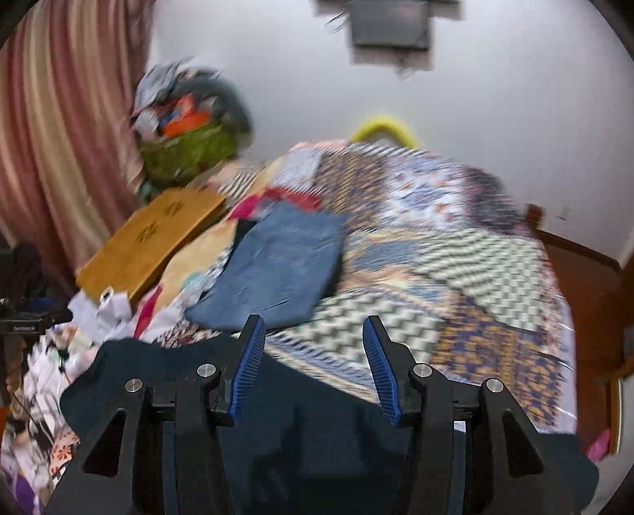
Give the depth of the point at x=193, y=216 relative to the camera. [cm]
Approx. 69.9 cm

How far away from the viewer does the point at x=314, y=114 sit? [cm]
Approx. 132.8 cm

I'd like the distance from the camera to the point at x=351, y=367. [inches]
Approx. 10.9 in

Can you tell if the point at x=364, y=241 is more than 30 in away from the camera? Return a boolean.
False

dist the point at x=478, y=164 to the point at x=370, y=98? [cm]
Approx. 70.7 cm

